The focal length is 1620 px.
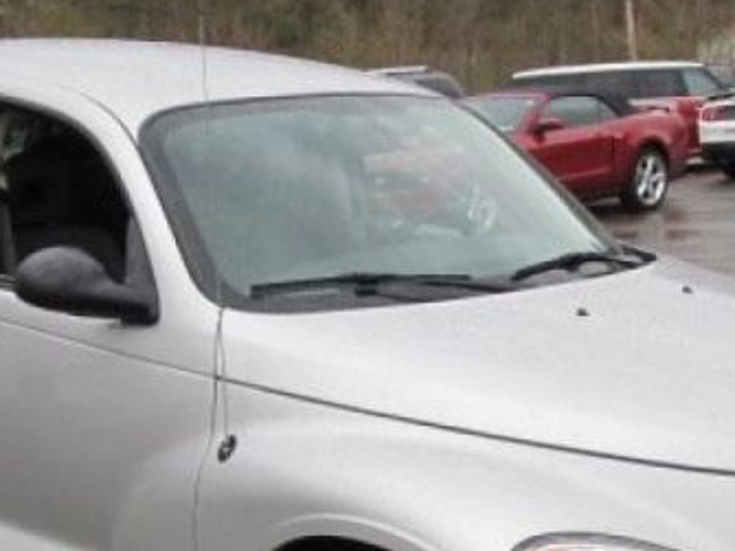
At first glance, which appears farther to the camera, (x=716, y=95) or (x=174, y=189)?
(x=716, y=95)

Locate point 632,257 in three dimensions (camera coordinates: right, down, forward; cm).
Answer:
(75, -5, 458)

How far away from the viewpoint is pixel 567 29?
63568mm

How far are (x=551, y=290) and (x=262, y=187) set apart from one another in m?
0.78

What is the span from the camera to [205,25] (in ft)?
237

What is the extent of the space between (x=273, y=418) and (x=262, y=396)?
0.06m

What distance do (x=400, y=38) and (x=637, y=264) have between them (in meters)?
60.0

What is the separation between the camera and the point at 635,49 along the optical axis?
5694cm

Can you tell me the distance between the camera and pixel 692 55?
186 ft

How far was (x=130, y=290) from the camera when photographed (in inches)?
152

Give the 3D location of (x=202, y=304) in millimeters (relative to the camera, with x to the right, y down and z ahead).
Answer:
(-386, 67, 3793)

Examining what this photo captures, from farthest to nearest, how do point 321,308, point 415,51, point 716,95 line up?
point 415,51
point 716,95
point 321,308

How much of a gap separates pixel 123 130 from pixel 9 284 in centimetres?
52

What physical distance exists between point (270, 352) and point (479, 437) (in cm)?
59

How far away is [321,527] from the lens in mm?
3307

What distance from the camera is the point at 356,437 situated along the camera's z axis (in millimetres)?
3393

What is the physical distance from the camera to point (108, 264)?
164 inches

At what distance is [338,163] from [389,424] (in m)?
1.16

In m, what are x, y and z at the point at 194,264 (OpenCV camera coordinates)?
(-0.42, -0.03, 3.88)

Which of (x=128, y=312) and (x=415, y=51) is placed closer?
(x=128, y=312)

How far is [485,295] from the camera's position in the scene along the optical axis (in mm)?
3961

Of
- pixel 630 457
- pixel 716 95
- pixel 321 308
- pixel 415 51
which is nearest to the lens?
pixel 630 457
